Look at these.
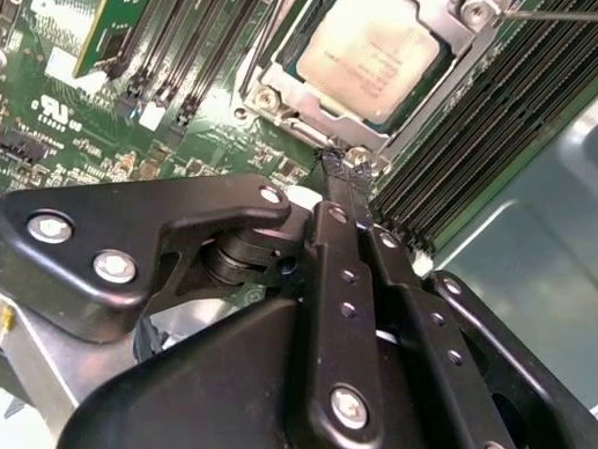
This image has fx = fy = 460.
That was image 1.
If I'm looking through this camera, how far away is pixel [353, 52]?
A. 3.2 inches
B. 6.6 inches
B
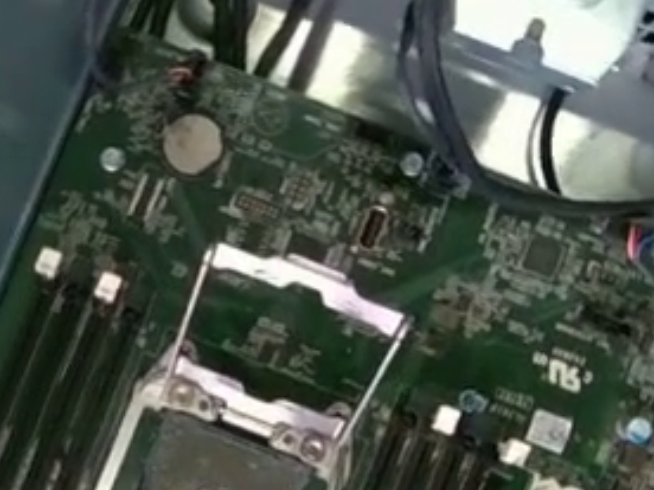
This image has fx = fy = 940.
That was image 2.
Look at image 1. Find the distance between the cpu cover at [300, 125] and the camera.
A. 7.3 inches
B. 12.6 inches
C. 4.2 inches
A
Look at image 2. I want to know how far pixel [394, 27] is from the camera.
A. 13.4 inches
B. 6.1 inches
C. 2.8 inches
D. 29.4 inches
A
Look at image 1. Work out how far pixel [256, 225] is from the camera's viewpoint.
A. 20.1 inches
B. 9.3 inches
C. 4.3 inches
C
